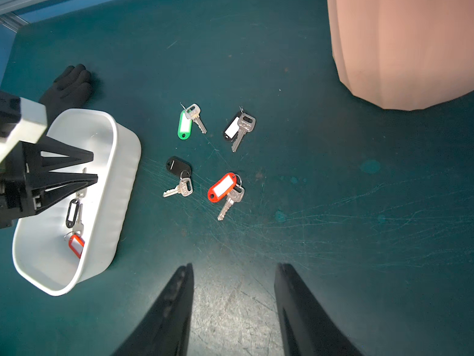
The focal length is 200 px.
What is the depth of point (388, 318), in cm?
20.6
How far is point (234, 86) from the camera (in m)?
0.319
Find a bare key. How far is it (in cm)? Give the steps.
Position in the image: (247, 121)
Opposite edges: (234, 151), (249, 115)
Apparent size = √((249 - 234)² + (151 - 115)²) = 39 px
True size ≈ 5.4 cm
Depth = focal length · true size / apparent size = 200 · 5.4 / 39 = 27.7 cm
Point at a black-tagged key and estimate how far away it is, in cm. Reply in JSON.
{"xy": [176, 166], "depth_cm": 32.1}
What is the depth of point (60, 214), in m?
0.372
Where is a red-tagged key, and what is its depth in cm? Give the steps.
Position in the image: (225, 185)
Opposite edges: (208, 199), (236, 175)
Apparent size = √((236 - 208)² + (199 - 175)²) = 37 px
True size ≈ 5.1 cm
Depth = focal length · true size / apparent size = 200 · 5.1 / 37 = 27.6 cm
